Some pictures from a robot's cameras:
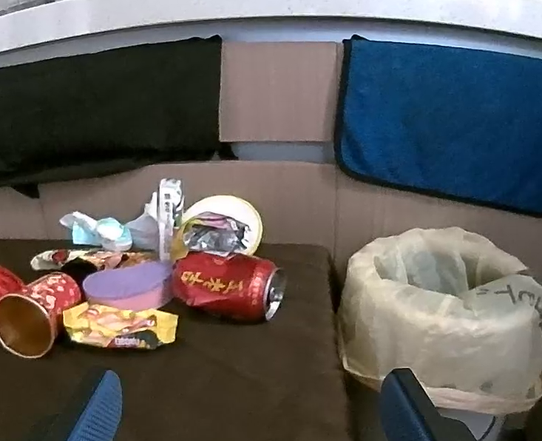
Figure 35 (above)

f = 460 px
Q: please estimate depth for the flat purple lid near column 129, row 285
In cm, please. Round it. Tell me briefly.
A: Approximately 46 cm.
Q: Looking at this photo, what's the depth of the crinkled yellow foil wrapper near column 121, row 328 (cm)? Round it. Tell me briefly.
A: The depth is 40 cm.
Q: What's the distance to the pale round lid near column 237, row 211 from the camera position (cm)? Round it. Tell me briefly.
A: About 59 cm.
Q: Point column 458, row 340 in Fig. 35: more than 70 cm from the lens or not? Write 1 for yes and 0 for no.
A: 0
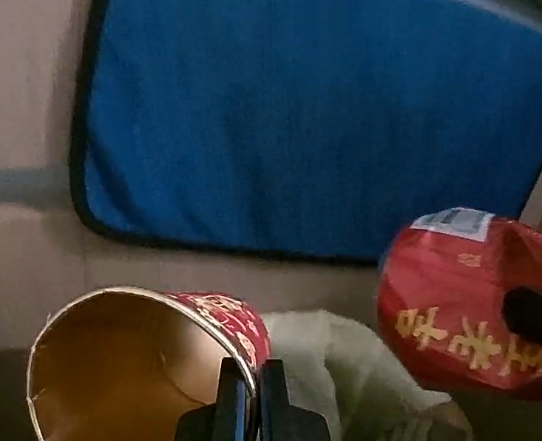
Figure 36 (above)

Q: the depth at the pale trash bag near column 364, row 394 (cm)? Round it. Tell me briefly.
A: 32 cm from the camera.
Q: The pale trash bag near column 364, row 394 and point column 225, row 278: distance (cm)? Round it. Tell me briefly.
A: They're about 14 cm apart.
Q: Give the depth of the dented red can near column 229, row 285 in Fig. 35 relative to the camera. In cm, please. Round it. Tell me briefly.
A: It's 44 cm away.
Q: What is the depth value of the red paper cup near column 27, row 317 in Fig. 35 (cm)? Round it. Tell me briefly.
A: 38 cm, roughly.
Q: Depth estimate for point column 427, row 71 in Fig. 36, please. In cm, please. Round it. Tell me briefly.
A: Maybe 28 cm.
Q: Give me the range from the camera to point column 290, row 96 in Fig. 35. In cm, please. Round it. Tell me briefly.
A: That's 56 cm.
